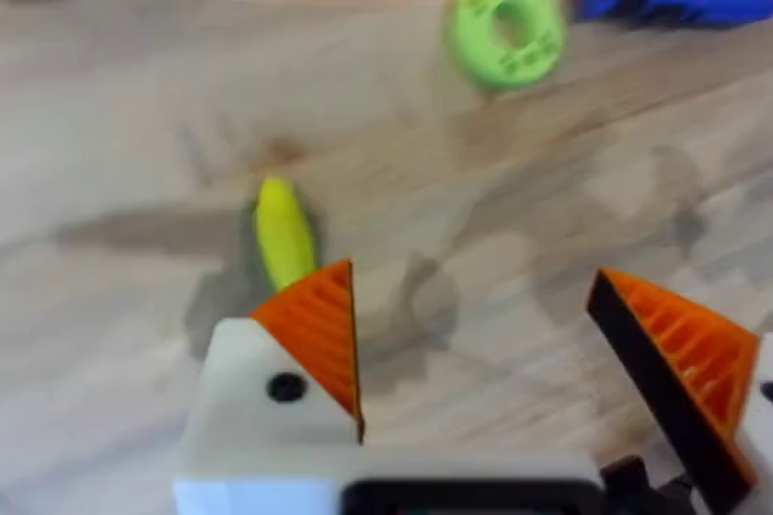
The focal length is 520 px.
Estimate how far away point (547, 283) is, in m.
0.418
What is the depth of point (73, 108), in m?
0.322
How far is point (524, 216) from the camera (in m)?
0.413
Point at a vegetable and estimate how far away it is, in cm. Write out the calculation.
Pixel: (281, 236)
Endpoints: (257, 237), (308, 223)
Apparent size = √((308 - 257)² + (237 - 223)²) = 53 px
Actual size ≈ 3.4 cm
Distance from the camera = focal length × actual size / apparent size = 520 × 3.4 / 53 = 33.4 cm
